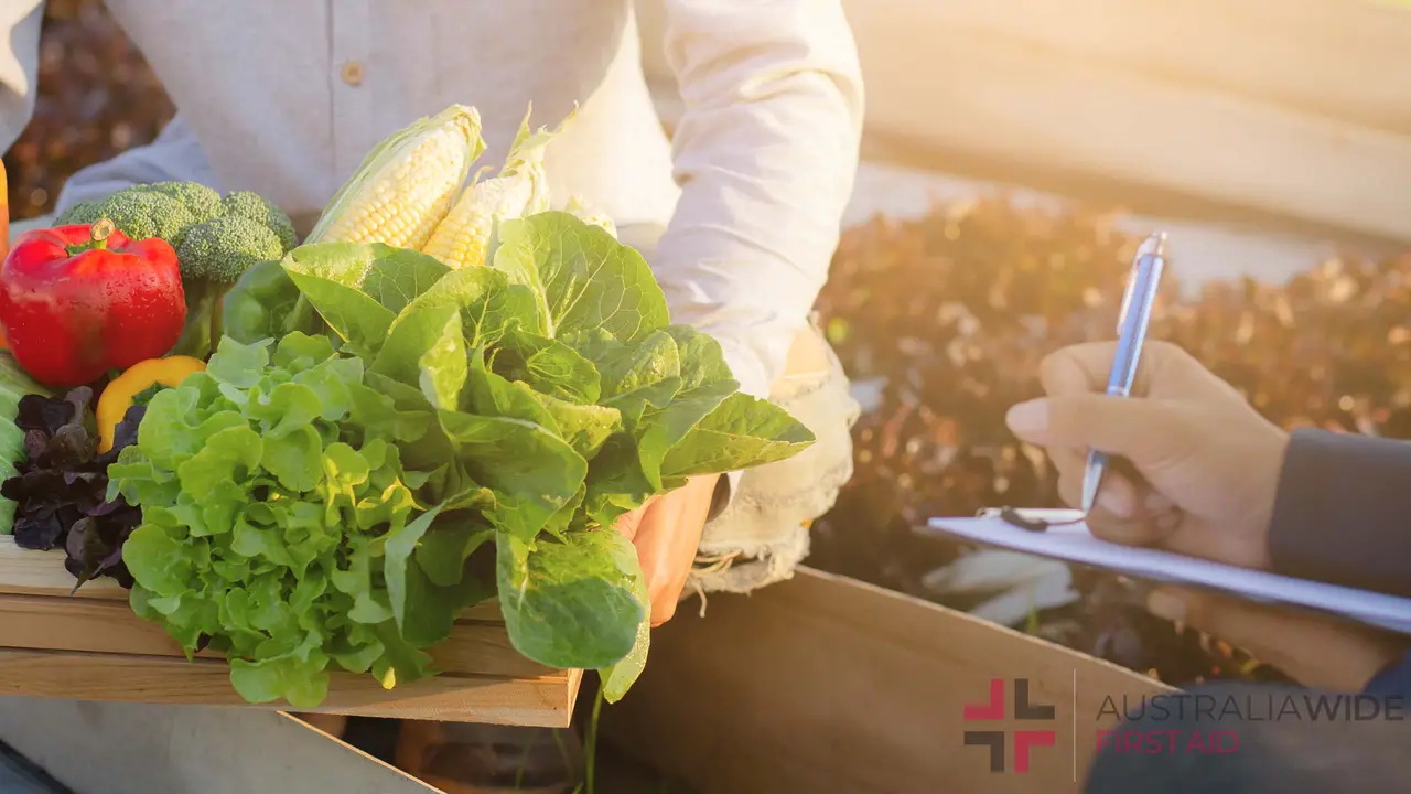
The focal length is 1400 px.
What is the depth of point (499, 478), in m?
0.67
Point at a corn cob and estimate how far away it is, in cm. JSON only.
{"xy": [406, 182], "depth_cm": 84.0}
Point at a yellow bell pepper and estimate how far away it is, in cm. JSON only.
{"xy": [135, 387], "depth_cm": 80.0}
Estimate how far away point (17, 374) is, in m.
0.83
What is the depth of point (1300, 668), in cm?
118.2
